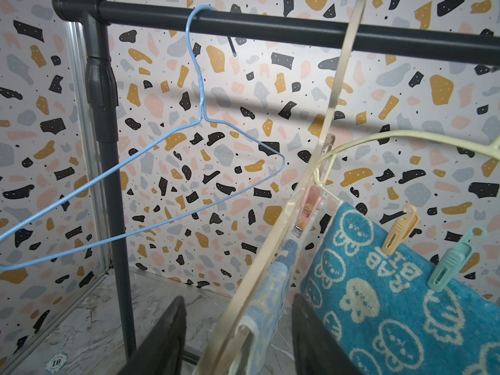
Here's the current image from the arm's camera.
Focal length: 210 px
- In the camera's view, would moving the gripper a little to the right bring it sideways nearer to the mint clothespin located at (453, 259)?
- Yes
- Suppose the left side of the image were blacked out. Would the part of the teal rabbit-print towel located at (398, 308) be hidden?
- No
